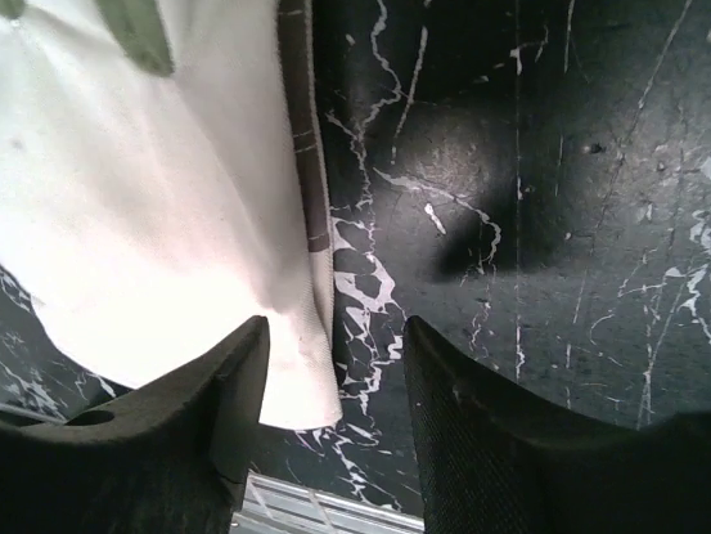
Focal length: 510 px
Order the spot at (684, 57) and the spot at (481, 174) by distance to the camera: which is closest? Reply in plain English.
The spot at (684, 57) is nearer.
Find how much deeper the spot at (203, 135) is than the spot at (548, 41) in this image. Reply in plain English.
The spot at (203, 135) is farther by 0.022 meters.
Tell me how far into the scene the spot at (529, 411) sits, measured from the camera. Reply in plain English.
The spot at (529, 411) sits about 0.080 meters away.
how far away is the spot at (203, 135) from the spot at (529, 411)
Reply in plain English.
I get 0.097 meters.
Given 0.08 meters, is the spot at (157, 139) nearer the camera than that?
No
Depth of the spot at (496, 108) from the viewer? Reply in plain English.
Depth: 0.115 meters.
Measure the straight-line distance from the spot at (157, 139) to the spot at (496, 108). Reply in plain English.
About 0.085 meters apart.
